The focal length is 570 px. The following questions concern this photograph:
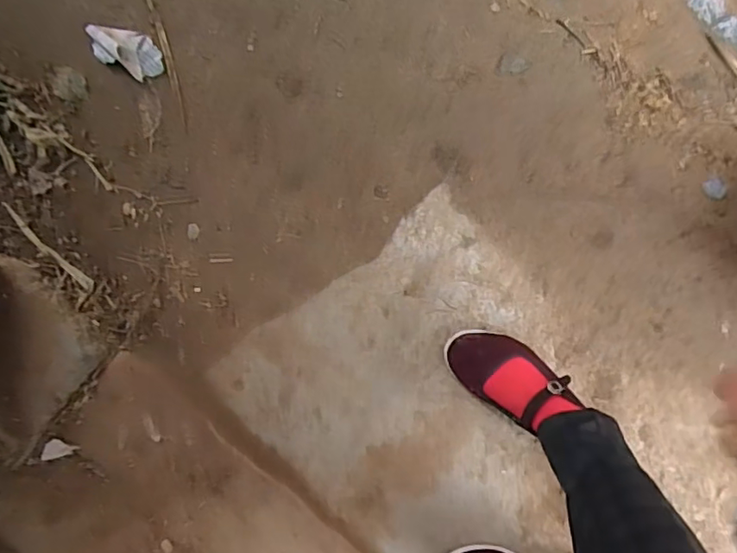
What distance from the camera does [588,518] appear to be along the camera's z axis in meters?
0.600

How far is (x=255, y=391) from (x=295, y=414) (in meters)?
0.068

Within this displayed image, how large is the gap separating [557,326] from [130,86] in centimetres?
69.3

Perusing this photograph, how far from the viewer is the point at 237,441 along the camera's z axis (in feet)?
2.757

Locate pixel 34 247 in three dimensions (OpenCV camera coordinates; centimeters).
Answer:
(-50.1, -4.3, 86.0)

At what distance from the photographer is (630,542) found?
503 millimetres

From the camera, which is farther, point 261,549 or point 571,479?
point 261,549

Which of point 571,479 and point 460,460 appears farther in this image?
point 460,460

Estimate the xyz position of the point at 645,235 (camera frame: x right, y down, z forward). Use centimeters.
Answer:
(37.7, -5.6, 78.2)

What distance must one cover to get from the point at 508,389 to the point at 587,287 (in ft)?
0.587

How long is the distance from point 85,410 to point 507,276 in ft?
2.128

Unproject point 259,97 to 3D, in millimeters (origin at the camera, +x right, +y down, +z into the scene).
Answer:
(-154, -252, 808)

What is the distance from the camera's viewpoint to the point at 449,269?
80.8 centimetres

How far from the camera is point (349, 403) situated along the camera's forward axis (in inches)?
33.07

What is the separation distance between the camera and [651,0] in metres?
0.769

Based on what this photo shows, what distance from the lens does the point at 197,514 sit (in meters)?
0.861

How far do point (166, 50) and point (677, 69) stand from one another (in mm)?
704

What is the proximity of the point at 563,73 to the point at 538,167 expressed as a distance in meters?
0.128

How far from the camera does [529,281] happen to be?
79.7cm

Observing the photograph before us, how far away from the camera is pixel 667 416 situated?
79.1cm
